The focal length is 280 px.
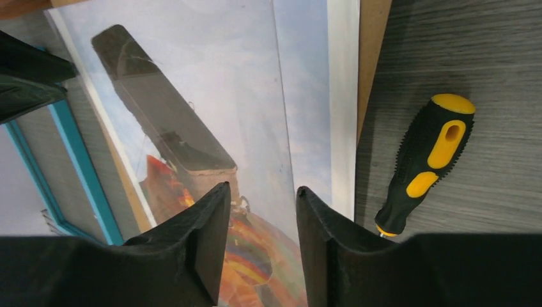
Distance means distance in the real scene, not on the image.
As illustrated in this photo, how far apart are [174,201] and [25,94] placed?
0.595 ft

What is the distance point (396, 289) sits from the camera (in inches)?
1.54

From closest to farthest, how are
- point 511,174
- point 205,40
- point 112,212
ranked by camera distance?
point 511,174 → point 205,40 → point 112,212

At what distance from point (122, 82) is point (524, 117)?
31.1 cm

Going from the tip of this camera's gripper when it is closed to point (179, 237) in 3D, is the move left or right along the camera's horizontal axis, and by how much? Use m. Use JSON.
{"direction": "left", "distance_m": 0.022}

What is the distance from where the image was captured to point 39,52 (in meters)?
0.286

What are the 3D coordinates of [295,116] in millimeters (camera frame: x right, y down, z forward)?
(19, -28, 192)

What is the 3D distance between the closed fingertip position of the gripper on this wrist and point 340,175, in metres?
0.072

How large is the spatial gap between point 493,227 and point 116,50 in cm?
32.4

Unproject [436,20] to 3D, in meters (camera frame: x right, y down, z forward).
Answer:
(0.091, -0.074, 0.147)

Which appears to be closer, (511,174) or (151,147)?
(511,174)

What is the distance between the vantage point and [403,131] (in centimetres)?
17.9

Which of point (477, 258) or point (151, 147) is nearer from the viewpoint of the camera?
point (477, 258)

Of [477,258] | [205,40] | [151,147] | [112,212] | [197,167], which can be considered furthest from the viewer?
[112,212]

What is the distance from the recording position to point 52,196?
71.2 centimetres

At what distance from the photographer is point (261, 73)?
189mm

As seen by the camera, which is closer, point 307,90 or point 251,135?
point 307,90

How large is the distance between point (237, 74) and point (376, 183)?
12.9 centimetres

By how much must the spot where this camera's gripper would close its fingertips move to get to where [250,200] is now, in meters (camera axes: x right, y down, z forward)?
(-0.014, 0.023, 0.112)

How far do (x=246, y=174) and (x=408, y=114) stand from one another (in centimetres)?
13.7

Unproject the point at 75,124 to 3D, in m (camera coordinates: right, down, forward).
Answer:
(-0.319, -0.054, 0.452)

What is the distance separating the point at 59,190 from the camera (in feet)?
2.181

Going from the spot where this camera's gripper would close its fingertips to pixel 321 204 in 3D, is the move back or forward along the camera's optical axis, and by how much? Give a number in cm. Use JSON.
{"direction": "back", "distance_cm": 3.8}

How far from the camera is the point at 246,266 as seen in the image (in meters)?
0.322

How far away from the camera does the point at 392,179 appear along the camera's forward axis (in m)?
0.183

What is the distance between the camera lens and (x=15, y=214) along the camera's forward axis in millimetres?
803
